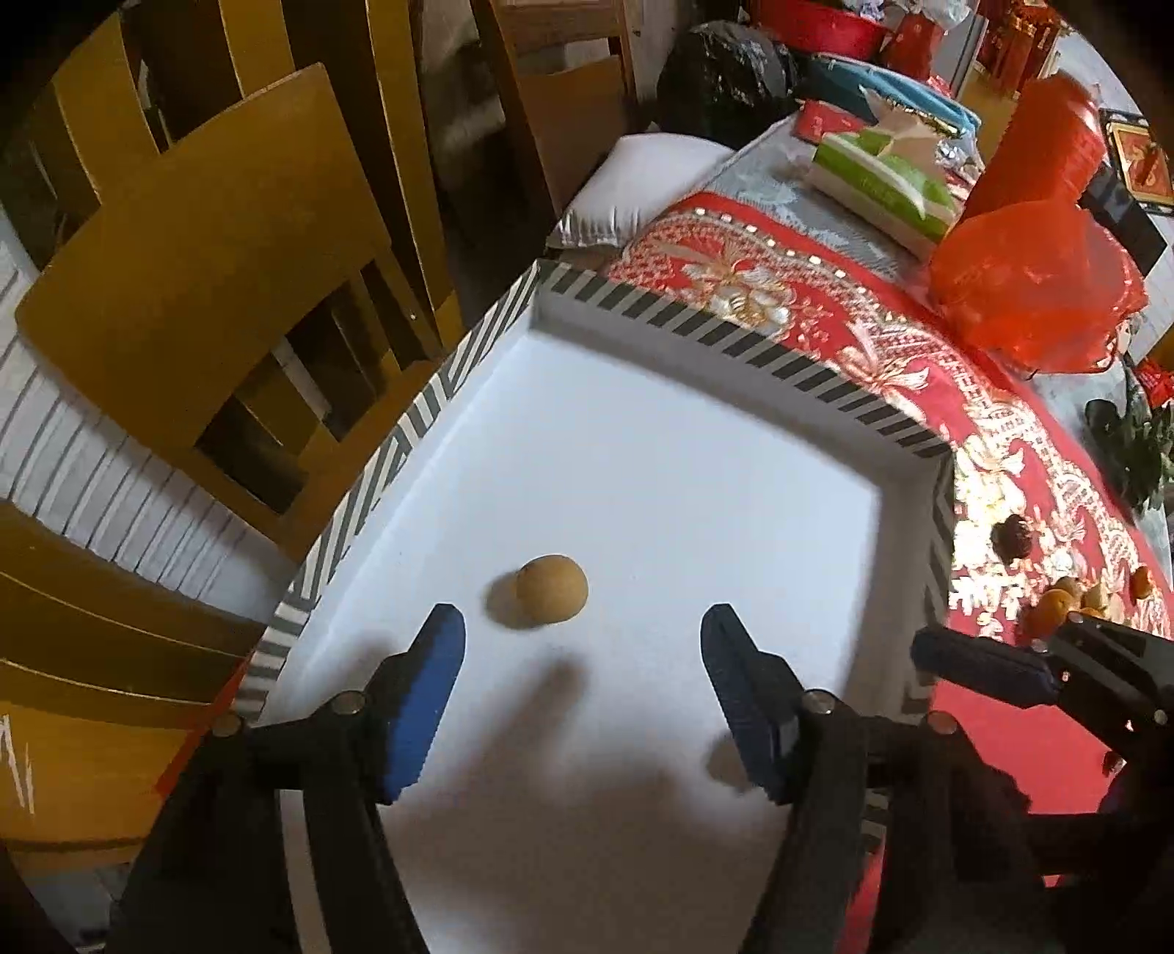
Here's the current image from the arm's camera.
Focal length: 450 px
the brown round fruit seen at (552, 584) - width (cm) ... 2.5
